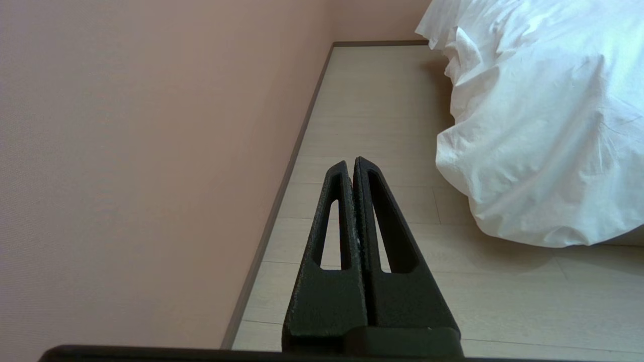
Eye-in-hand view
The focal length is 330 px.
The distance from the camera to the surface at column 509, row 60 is 728 mm.
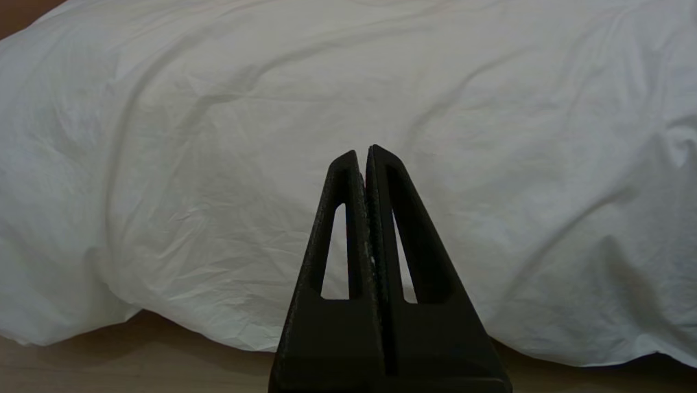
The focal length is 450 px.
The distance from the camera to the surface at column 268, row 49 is 522 mm.
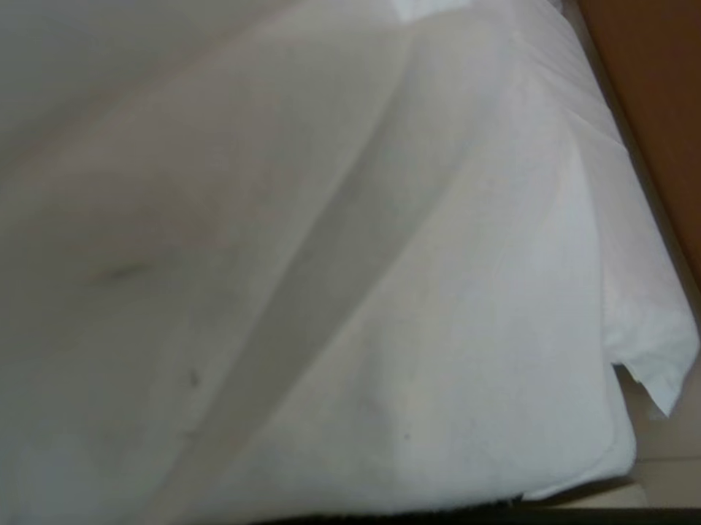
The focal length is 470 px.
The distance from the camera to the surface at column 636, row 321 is 630 mm.
